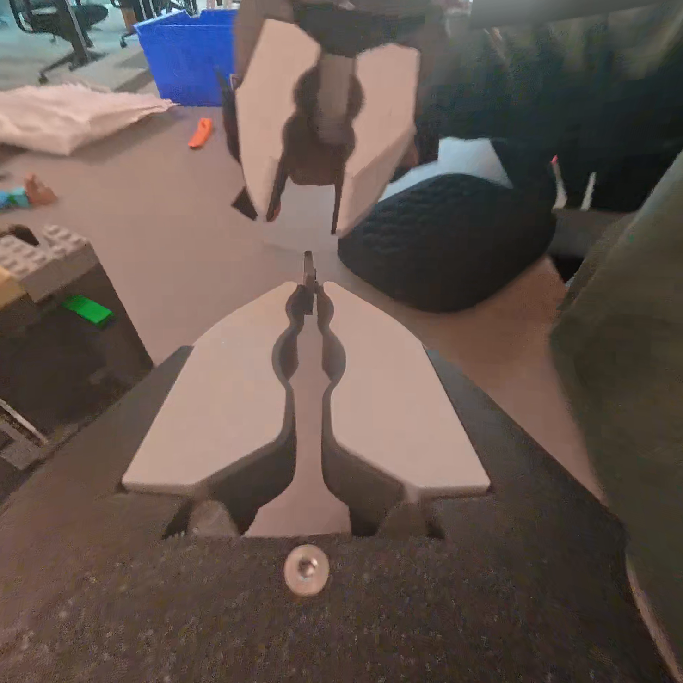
The spot at pixel 665,468 further away than the spot at pixel 424,359? Reply YES or NO.
YES
please estimate depth for the spot at pixel 518,218
The spot at pixel 518,218 sits about 31.2 centimetres away.
In this picture, how far from the camera is the spot at pixel 237,39?
That's 14.4 centimetres.
Based on this photo, what's the distance between the spot at pixel 237,39 and the spot at pixel 216,93?
approx 46.3 centimetres
What's the depth of the spot at pixel 514,647 in this frame?
4.8 centimetres.
How far does the spot at pixel 216,93 lie from the point of view of this shot?
The spot at pixel 216,93 sits about 51.2 centimetres away.
Is the spot at pixel 143,226 nearer than 60 centimetres to the camera or not? Reply YES or NO.
YES
